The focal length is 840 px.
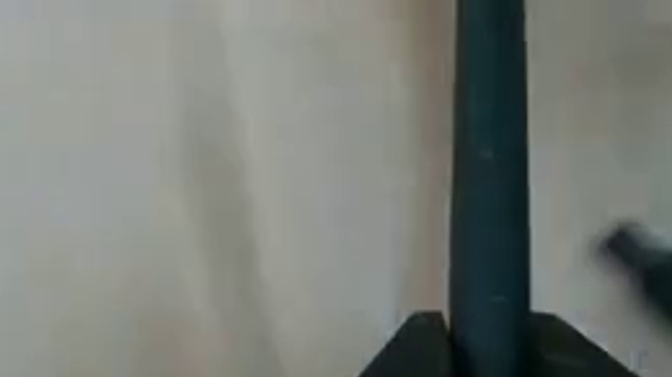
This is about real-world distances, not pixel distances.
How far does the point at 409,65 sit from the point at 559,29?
0.093 ft

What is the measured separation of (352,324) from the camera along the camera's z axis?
13.3 centimetres

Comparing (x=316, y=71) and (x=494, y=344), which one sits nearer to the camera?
(x=494, y=344)

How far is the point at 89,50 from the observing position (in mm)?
145

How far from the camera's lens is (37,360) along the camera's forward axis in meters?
0.130

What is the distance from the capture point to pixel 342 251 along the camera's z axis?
0.446 feet

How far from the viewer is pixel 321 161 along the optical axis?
14.0 centimetres

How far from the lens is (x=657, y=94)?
0.477 feet

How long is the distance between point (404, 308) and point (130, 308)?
4.3cm

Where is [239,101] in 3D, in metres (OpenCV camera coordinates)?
(-0.016, -0.015, 0.143)

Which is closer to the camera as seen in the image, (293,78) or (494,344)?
(494,344)

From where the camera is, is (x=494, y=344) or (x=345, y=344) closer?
(x=494, y=344)

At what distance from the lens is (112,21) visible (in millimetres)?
147

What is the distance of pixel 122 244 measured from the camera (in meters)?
0.136

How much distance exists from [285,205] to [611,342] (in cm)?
5.7

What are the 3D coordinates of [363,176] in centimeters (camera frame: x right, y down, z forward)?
(0.5, -0.2, 14.0)

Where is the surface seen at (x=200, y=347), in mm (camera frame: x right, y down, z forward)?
(-21, 25, 131)

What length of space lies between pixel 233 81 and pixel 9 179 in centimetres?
3.9

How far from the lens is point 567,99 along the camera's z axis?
145 mm

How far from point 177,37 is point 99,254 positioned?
39 millimetres

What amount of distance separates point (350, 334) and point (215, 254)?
0.082 ft
